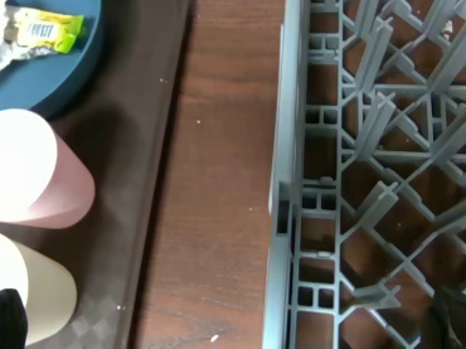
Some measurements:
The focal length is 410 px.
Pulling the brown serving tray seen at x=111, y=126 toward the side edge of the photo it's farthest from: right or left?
right
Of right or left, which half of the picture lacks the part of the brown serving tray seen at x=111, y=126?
right
